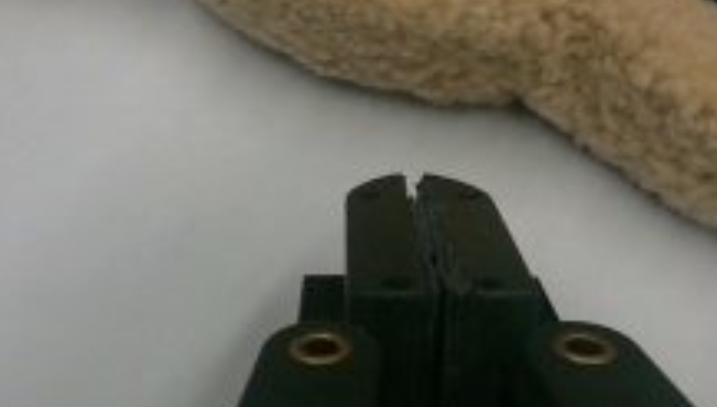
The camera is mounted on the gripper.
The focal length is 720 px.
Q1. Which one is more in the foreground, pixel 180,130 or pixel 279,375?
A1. pixel 279,375

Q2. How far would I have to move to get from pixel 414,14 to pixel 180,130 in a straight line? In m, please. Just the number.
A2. 0.052

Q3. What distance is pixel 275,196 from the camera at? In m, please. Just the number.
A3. 0.139

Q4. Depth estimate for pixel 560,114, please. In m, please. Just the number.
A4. 0.143

